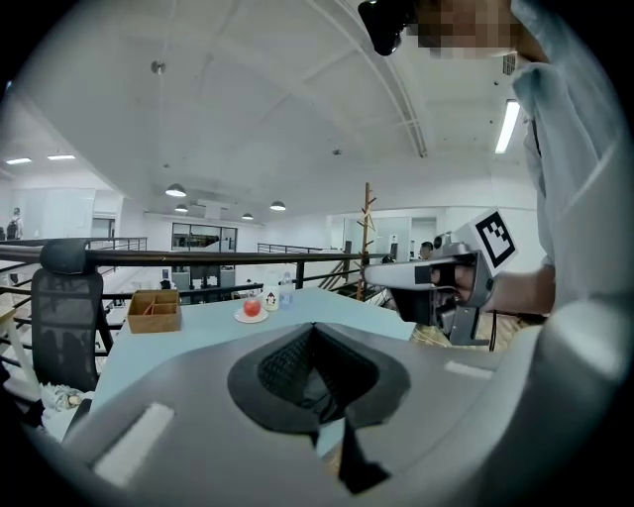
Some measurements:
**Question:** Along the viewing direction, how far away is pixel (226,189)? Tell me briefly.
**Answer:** The distance between the lens and pixel (226,189) is 4.914 m.

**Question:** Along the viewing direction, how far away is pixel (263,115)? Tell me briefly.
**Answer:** The distance between the lens and pixel (263,115) is 2.290 m.

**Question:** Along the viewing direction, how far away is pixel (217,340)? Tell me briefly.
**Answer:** The distance between the lens and pixel (217,340) is 0.418 m.

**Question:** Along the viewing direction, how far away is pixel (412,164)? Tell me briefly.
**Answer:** The distance between the lens and pixel (412,164) is 3.039 m.

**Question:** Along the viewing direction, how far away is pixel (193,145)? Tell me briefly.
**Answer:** The distance between the lens and pixel (193,145) is 2.641 m.

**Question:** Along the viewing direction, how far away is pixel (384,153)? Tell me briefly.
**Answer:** The distance between the lens and pixel (384,153) is 3.293 m.

